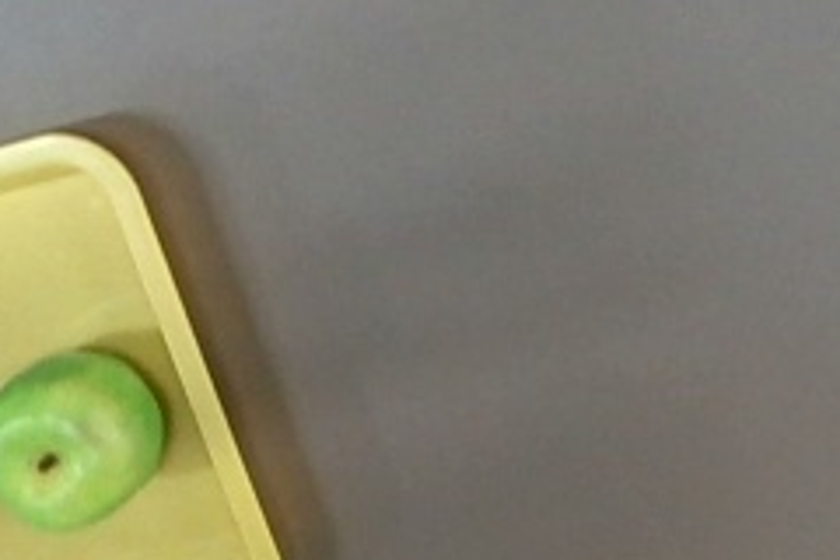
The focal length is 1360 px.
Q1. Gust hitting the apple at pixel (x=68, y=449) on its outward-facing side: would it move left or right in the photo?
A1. Right

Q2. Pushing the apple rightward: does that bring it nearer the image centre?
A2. Yes

